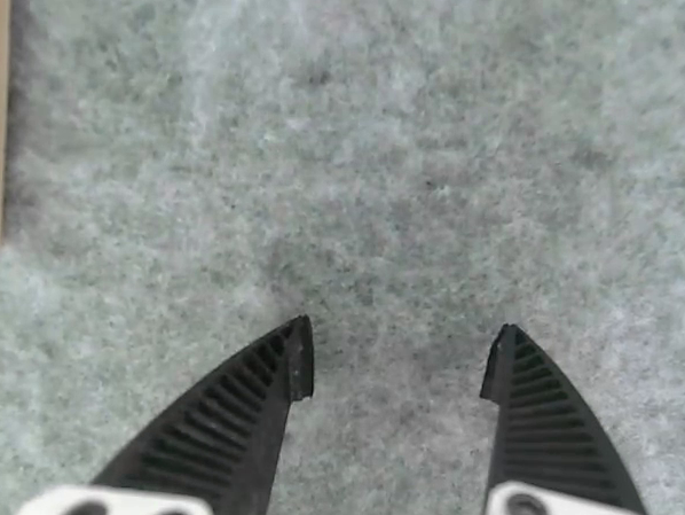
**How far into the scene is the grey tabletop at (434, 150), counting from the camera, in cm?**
That's 11.6 cm.

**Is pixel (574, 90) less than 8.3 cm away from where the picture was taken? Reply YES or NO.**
NO

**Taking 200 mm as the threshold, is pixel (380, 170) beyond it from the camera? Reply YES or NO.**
NO

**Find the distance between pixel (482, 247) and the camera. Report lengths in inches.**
About 4.8 in from the camera.

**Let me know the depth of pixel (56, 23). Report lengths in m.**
0.108 m or so.

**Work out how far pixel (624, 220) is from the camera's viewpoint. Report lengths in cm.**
12.3 cm from the camera.

